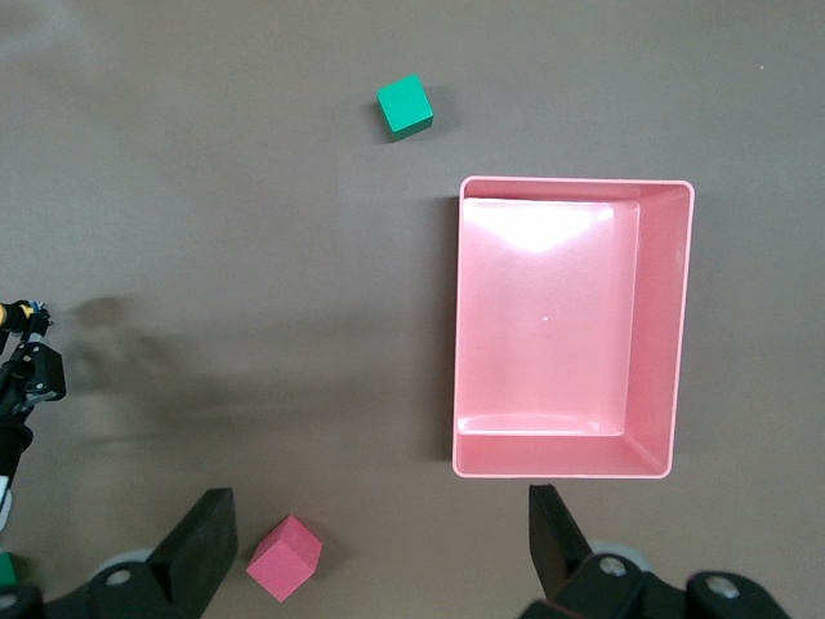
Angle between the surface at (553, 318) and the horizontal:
0 degrees
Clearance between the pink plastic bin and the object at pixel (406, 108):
80 millimeters
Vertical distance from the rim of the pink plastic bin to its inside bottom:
92 millimeters
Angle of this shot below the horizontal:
83 degrees
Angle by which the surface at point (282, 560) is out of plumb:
87 degrees
